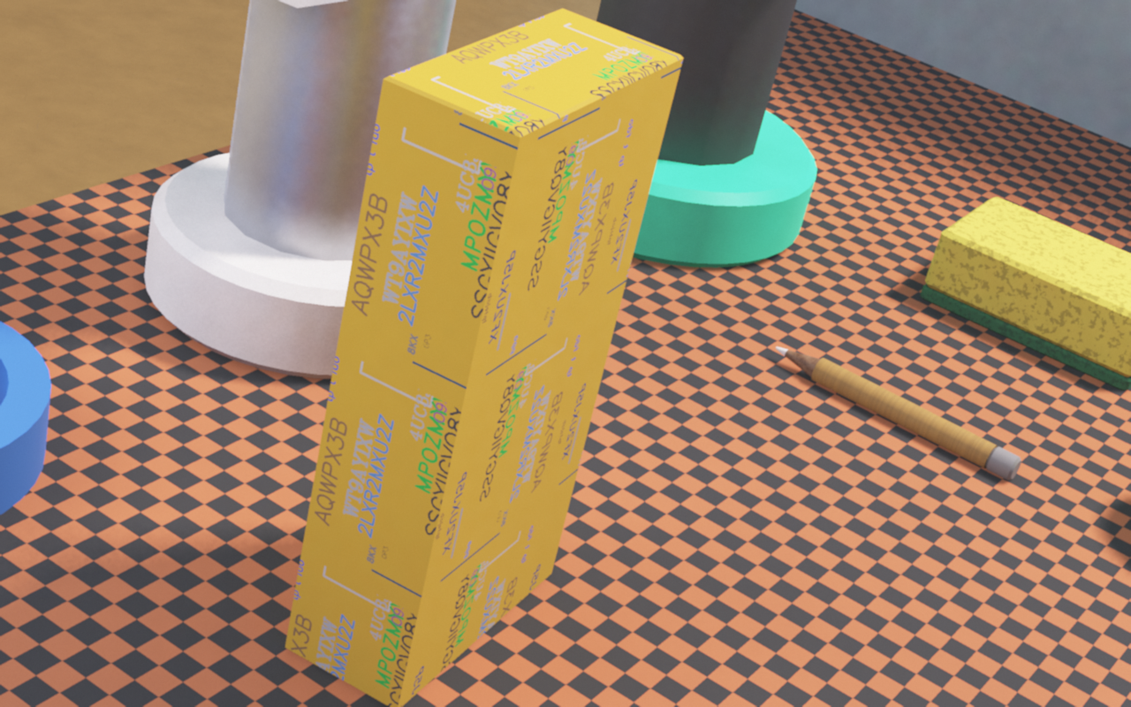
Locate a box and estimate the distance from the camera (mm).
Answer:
(474, 340), 439 mm

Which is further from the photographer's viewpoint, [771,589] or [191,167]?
[191,167]

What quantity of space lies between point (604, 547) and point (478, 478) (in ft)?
0.376

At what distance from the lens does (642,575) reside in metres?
0.573

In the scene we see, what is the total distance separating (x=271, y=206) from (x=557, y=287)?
0.187 metres

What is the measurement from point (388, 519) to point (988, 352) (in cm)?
36.4

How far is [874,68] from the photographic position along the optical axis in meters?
1.045

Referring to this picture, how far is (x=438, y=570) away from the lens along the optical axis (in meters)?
0.479

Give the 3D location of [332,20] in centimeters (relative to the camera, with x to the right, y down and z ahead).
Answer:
(-7.4, -10.6, 59.1)

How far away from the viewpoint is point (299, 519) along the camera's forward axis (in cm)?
56.1

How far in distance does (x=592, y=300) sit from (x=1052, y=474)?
26.1 cm

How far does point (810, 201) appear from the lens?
85.9 centimetres

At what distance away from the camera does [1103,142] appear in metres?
1.017

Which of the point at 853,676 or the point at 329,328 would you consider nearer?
the point at 853,676

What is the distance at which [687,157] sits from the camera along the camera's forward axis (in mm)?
773

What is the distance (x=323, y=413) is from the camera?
0.615 m

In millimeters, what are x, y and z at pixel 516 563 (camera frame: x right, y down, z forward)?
(-14, 60, 530)

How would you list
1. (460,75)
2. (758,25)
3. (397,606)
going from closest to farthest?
(460,75) < (397,606) < (758,25)
